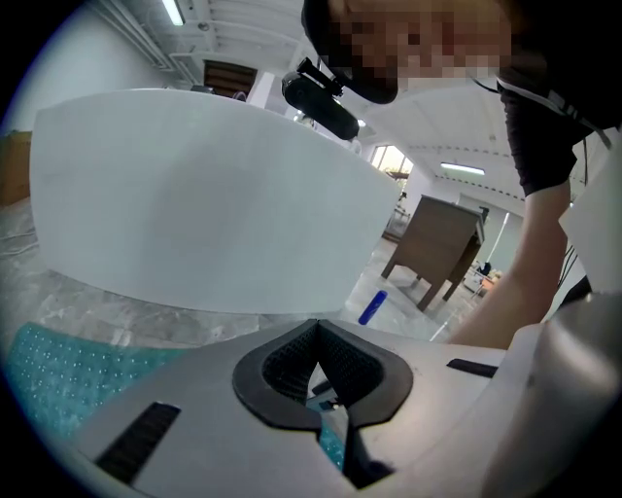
Of pixel (390, 301) and pixel (275, 284), the camera is closer to pixel (275, 284).
From the viewpoint of this photo, the large white curved tub wall at pixel (194, 195) is 0.260m away.
In the comparison between pixel (210, 248) and pixel (431, 217), the closer to the camera is pixel (210, 248).
Measured from the camera, the closer of pixel (200, 200) and pixel (443, 243) is pixel (200, 200).
The scene depth at pixel (427, 243) is 0.937m.
Between pixel (431, 217) and the large white curved tub wall at pixel (194, 195), the distance is 1.315m.
